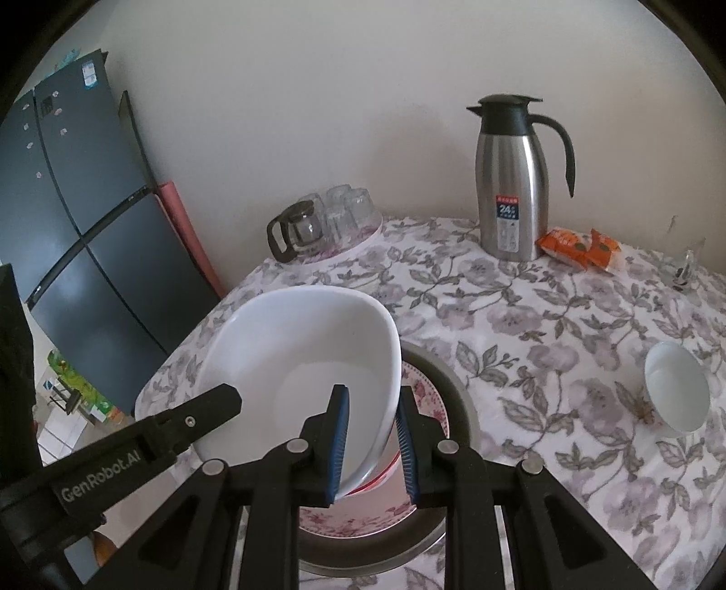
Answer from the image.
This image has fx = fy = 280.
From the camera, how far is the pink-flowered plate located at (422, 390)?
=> ~24.5 cm
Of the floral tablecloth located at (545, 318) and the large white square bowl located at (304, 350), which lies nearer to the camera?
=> the large white square bowl
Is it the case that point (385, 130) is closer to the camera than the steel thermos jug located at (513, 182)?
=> no
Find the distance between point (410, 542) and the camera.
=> ~14.9 cm
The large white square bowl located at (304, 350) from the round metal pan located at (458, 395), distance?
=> ~13.3 cm
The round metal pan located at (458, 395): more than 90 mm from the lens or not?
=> yes
